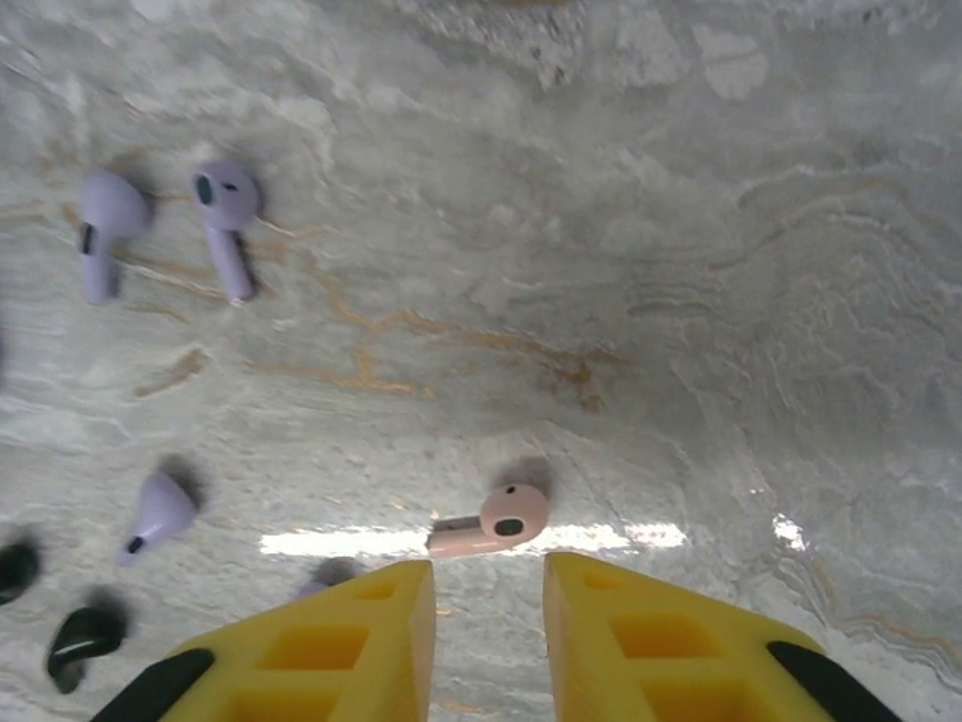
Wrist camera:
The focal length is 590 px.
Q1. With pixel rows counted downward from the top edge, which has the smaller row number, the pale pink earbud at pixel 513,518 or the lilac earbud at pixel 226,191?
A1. the lilac earbud

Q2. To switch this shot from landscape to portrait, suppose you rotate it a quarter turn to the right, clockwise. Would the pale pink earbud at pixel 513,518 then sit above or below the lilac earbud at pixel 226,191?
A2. below

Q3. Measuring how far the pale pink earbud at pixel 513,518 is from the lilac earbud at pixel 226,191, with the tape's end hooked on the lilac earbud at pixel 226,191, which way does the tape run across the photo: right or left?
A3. right

